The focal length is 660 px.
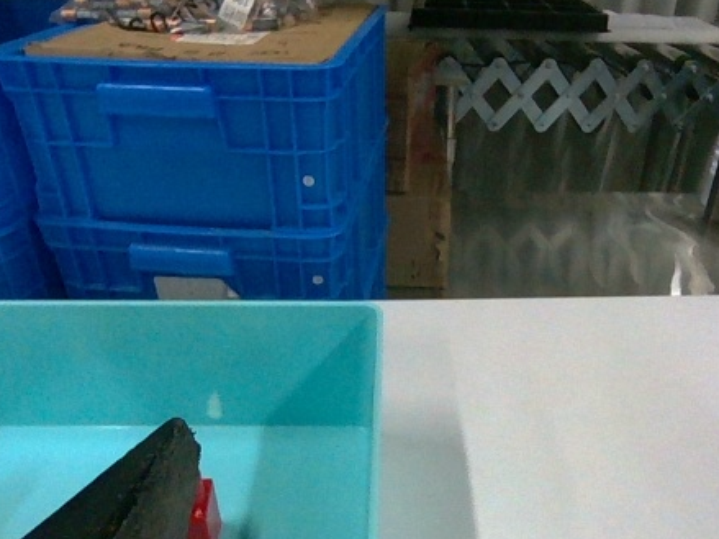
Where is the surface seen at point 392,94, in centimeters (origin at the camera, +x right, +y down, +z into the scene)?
(5.0, -26.4, 100.2)

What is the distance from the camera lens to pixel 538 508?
1.347 ft

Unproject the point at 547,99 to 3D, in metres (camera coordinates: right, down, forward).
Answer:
(0.433, -0.391, 1.500)

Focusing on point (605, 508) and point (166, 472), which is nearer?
point (166, 472)

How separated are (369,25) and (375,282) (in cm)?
34.5

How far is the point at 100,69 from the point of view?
1.978 feet

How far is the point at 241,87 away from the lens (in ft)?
1.941

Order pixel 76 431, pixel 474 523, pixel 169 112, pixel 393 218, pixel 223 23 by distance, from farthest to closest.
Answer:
pixel 393 218 → pixel 223 23 → pixel 169 112 → pixel 76 431 → pixel 474 523

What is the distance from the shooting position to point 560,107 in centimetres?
148.5

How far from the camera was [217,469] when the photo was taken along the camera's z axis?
43.5 centimetres

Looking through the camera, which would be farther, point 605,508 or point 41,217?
point 41,217

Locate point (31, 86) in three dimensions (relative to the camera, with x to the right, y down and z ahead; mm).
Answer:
(-294, -165, 621)

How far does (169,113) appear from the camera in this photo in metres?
0.597

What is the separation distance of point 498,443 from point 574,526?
8.1 centimetres

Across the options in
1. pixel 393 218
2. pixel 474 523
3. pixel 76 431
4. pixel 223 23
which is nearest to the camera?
pixel 474 523

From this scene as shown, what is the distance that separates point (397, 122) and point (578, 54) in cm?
69.0

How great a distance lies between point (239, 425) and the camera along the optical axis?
0.468 m

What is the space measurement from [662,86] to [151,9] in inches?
45.60

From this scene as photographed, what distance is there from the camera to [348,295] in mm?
727

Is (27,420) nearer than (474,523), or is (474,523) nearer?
(474,523)

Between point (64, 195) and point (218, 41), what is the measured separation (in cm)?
23.8

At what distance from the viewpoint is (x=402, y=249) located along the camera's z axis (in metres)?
1.117
